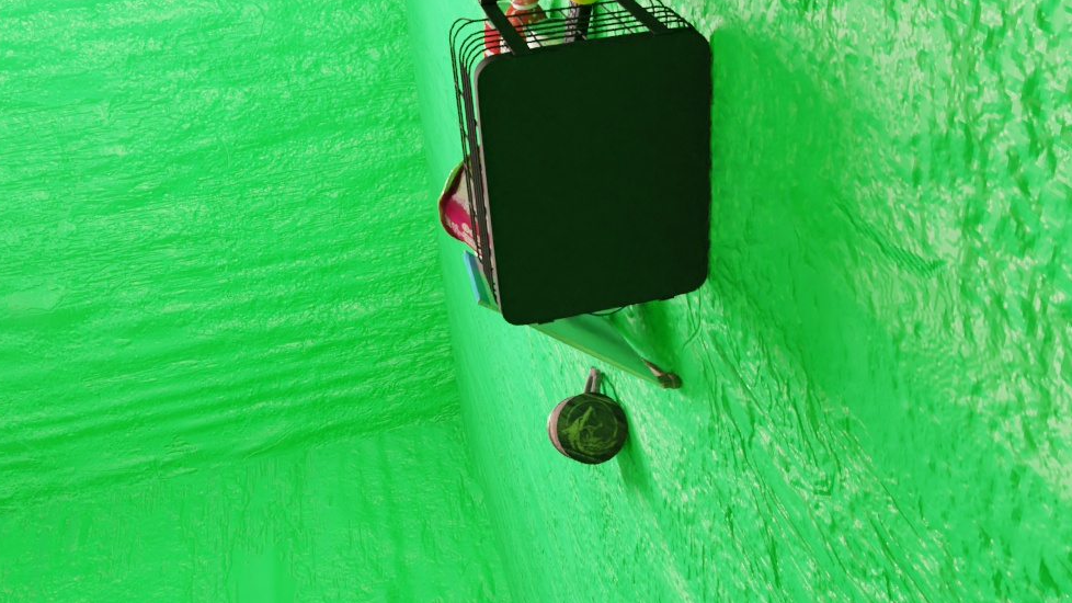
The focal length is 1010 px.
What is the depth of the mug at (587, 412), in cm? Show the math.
Edge pixels: (613, 398), (561, 453)
Real size ≈ 8.8 cm
Size in the image = √((613 - 561)² + (453 - 398)²) = 76 px
Depth = focal length · real size / size in the image = 1010 · 8.8 / 76 = 116.9 cm
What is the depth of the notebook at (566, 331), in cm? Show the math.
Edge pixels: (468, 276), (677, 376)
Real size ≈ 22.6 cm
Size in the image = √((677 - 468)² + (376 - 276)²) = 232 px
Depth = focal length · real size / size in the image = 1010 · 22.6 / 232 = 98.4 cm
